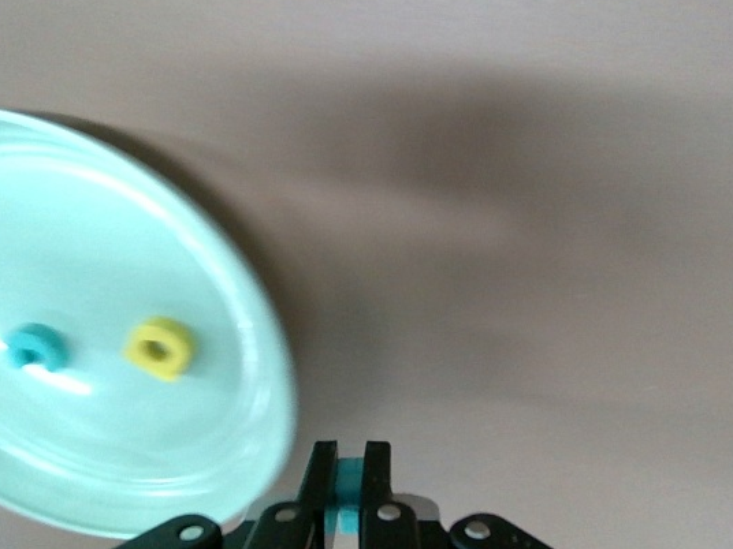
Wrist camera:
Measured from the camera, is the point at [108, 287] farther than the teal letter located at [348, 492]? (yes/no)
yes
